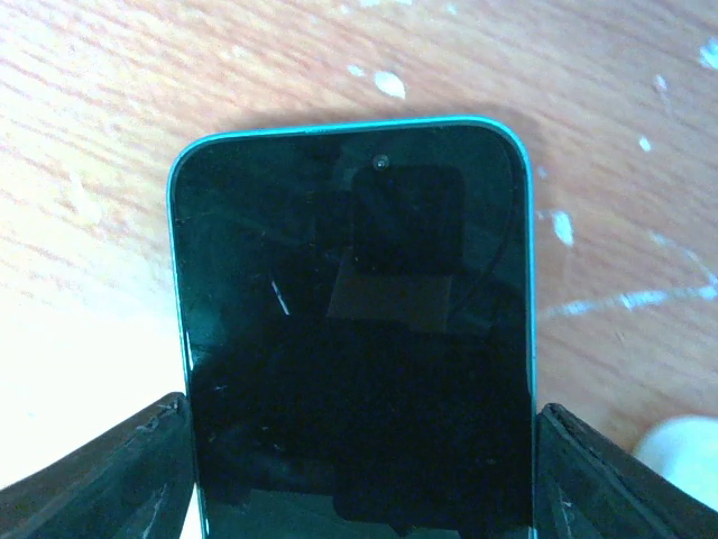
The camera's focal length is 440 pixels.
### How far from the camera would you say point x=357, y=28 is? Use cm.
9.3 centimetres

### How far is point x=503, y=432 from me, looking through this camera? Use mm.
89 millimetres

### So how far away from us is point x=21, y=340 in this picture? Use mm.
102 millimetres

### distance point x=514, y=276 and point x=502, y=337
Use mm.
12 millimetres

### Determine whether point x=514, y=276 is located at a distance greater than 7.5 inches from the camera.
no

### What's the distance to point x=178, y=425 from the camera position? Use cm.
8.5 centimetres

